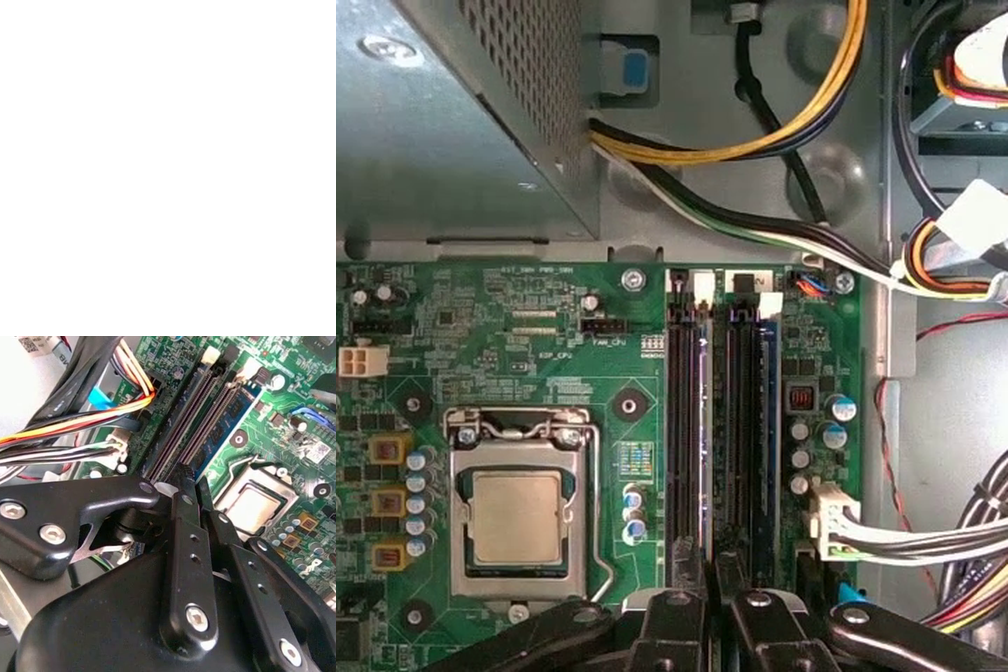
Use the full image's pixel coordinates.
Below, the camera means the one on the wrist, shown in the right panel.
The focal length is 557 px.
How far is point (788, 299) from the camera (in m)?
0.194
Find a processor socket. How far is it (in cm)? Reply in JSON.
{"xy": [518, 511], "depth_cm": 18.8}
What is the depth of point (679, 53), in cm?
20.2
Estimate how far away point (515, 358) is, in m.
0.194
